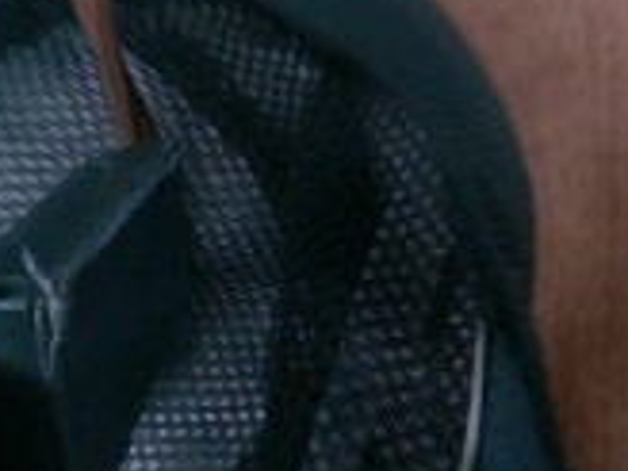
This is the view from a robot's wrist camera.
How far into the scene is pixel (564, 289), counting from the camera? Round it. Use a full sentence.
Pixel (564, 289) appears at a camera distance of 0.16 meters.
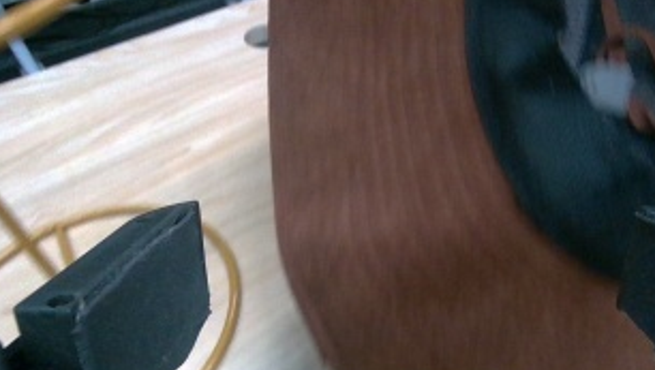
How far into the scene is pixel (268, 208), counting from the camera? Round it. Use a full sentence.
Pixel (268, 208) appears at a camera distance of 0.31 meters.
